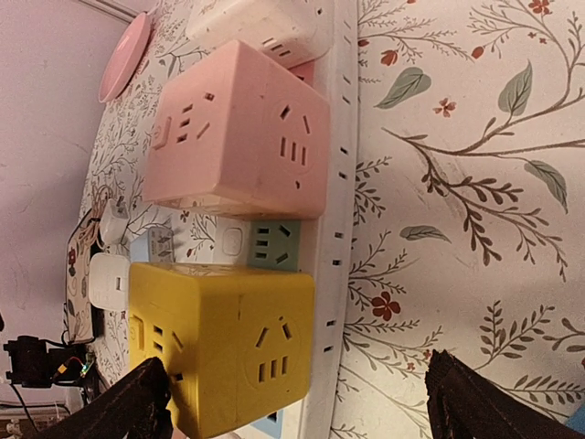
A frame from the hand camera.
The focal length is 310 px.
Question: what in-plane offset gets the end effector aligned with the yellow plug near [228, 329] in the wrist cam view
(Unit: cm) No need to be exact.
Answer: Move 2cm left and 2cm up.

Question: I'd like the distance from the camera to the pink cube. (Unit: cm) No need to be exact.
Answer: Maybe 10cm.

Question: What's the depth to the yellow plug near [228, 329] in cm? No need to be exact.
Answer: It's roughly 9cm from the lens.

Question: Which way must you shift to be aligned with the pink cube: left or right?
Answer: Left, that's it.

